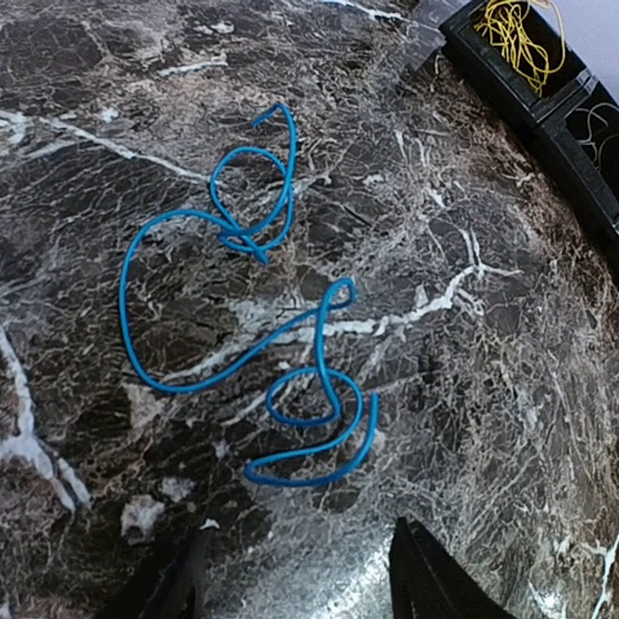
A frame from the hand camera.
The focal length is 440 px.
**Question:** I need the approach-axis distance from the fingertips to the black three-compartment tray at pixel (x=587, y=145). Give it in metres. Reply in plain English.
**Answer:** Projected onto the approach axis, the distance from the fingertips to the black three-compartment tray at pixel (x=587, y=145) comes to 0.30 metres.

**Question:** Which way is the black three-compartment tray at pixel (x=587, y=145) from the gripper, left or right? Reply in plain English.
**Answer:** Relative to the end effector, the black three-compartment tray at pixel (x=587, y=145) falls on the right.

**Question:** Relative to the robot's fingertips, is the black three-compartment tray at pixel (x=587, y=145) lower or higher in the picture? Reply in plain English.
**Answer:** In the picture, the black three-compartment tray at pixel (x=587, y=145) appears higher than the robot's fingertips.

